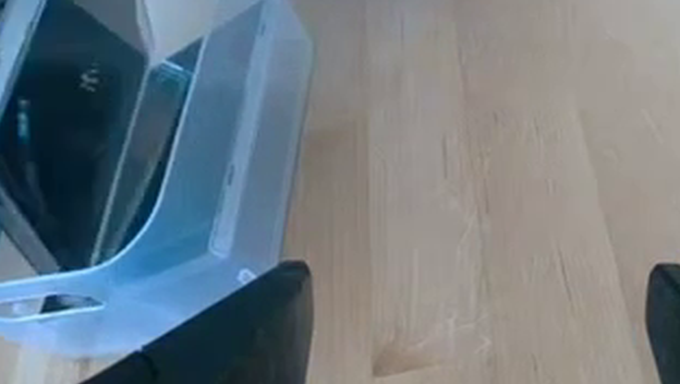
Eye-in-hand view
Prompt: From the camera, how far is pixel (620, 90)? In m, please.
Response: Approximately 0.271 m

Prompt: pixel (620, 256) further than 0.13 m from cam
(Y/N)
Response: Y

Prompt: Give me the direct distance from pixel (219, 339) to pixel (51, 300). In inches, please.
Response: Approximately 7.8 in

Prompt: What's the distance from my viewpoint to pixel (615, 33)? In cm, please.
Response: Approximately 28.7 cm

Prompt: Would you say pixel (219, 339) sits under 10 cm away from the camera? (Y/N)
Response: Y

